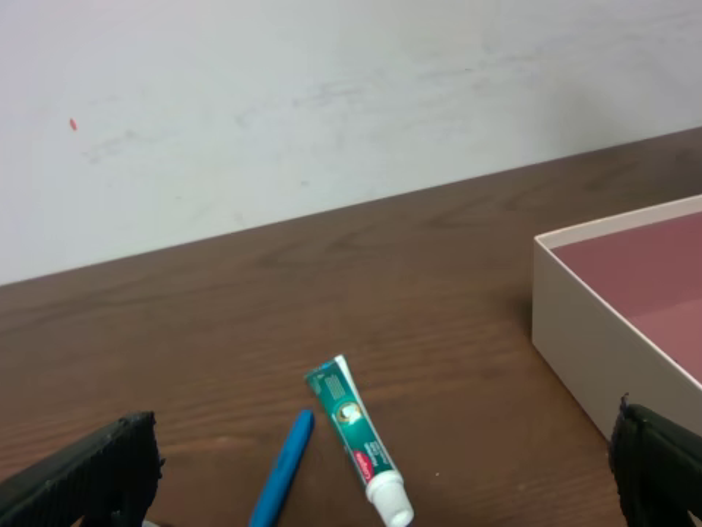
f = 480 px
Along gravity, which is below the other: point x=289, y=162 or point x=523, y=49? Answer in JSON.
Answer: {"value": "point x=289, y=162"}
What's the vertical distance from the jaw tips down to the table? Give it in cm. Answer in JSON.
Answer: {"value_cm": 17}
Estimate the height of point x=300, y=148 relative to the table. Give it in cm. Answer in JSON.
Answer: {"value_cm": 9}
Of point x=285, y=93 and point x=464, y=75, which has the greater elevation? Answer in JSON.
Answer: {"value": "point x=285, y=93"}
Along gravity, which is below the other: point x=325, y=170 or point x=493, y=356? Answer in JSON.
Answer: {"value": "point x=493, y=356"}
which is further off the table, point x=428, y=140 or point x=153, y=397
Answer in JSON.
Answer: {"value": "point x=428, y=140"}
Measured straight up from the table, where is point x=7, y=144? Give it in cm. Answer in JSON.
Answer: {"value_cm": 16}
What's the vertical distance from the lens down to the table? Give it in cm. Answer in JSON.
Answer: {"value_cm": 25}
